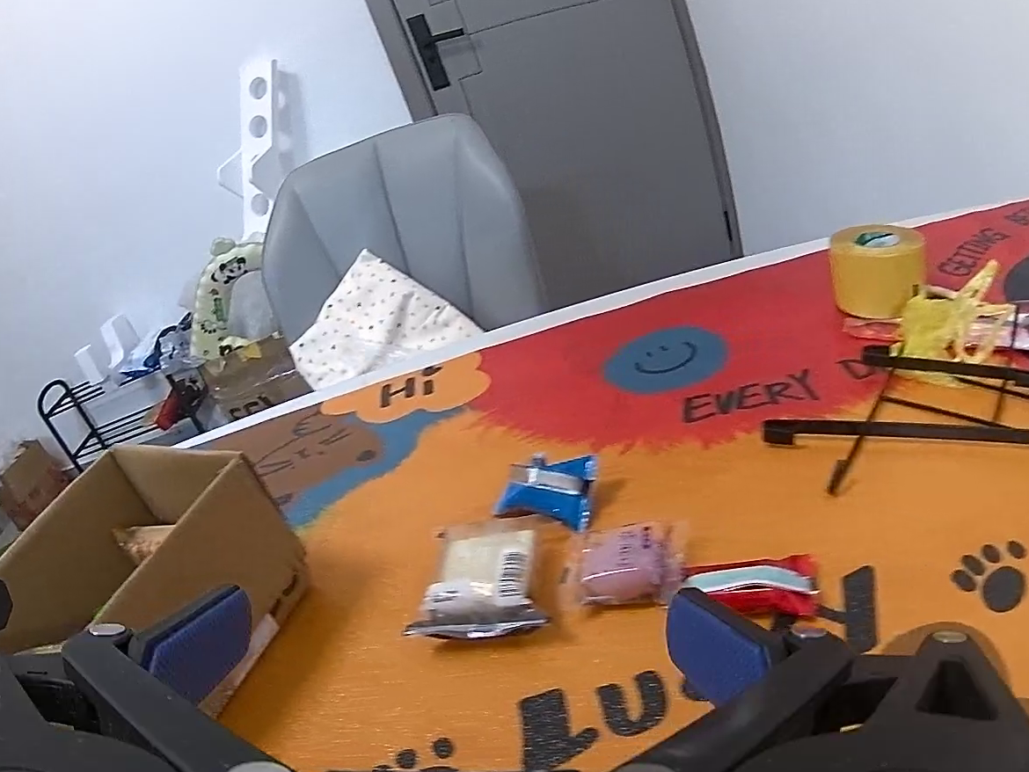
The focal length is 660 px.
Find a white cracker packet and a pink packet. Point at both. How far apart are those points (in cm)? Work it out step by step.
White cracker packet: at (479, 581), depth ~ 31.7 cm
Pink packet: at (624, 571), depth ~ 29.6 cm
Gap in the image plane ~ 6.7 cm
Depth gap = 31.7 - 29.6 = 2.1 cm
Straight-line distance = sqrt(gap in the image plane**2 + depth gap**2) = sqrt(6.7**2 + 2.1**2) = 7.0 cm
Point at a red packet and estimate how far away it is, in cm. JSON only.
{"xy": [754, 588], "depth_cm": 26.8}
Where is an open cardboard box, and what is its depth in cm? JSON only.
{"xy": [224, 523], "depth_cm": 33.8}
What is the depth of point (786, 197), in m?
1.45
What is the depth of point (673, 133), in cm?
179.1
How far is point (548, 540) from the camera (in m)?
0.37
